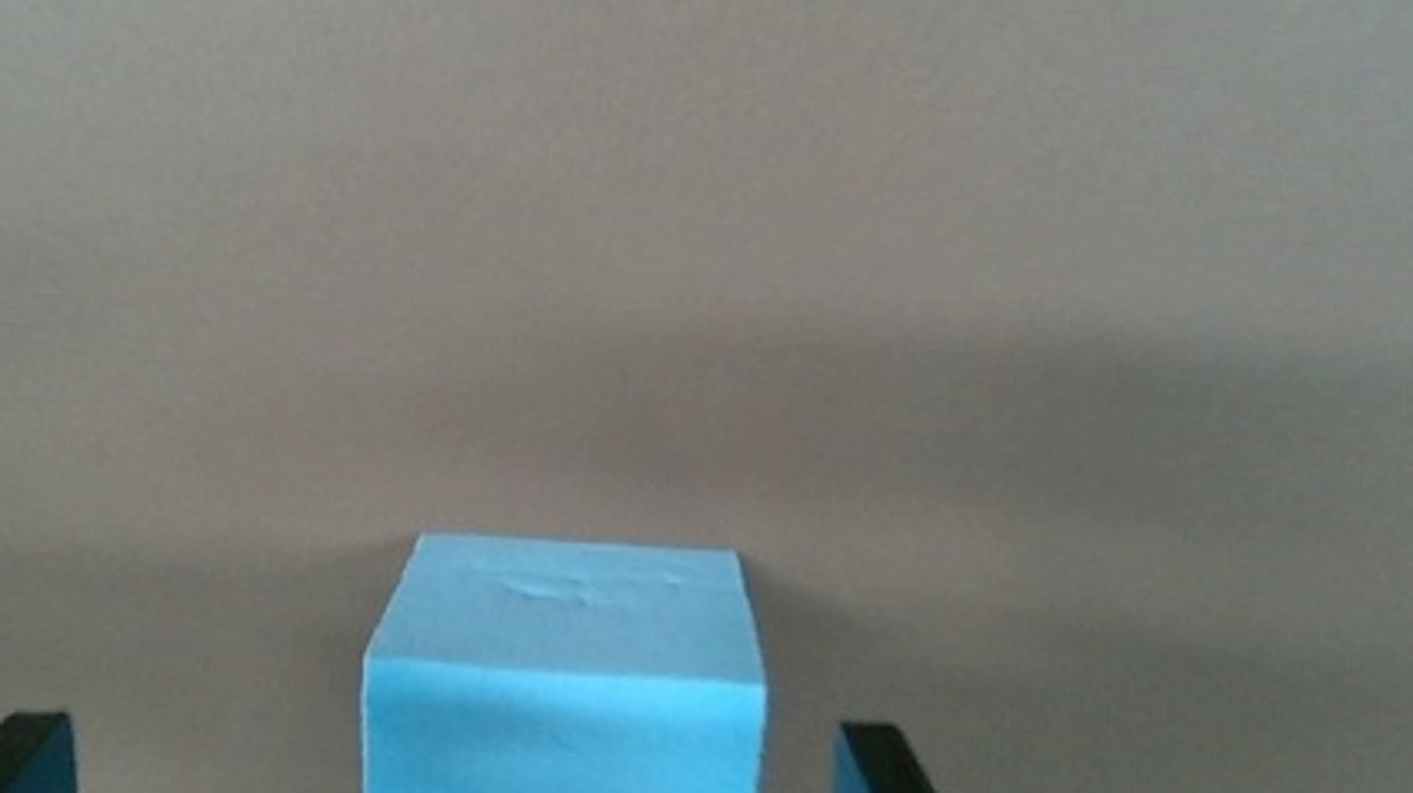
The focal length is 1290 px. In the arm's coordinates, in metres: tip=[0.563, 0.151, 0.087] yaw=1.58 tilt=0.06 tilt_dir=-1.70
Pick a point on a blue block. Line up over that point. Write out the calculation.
Blue block: pixel (561, 781)
Going straight down, the gripper lands at: (493, 640)
Error right in the picture: about 0.011 m
Error up in the picture: about -0.019 m
Picture right, in the arm's axes = (cos(yaw), sin(yaw)) = (cos(1.58), sin(1.58)) = (-0.009, 1.000)
Picture up, in the arm's axes = (-sin(yaw), cos(yaw)) = (-1.000, -0.009)
Move = error right * picture right + error up * picture up = 0.011 * (-0.009, 1.000) + (-0.019) * (-1.000, -0.009) = (0.019, 0.011) m
Target = tip + move = (0.563, 0.151) + (0.019, 0.011) = (0.582, 0.162) m
Distance to move = sqrt(0.019^2 + 0.011^2) = 0.022 m
Already lined up (within 0.02 m)? 0.022 >= 0.02, so no
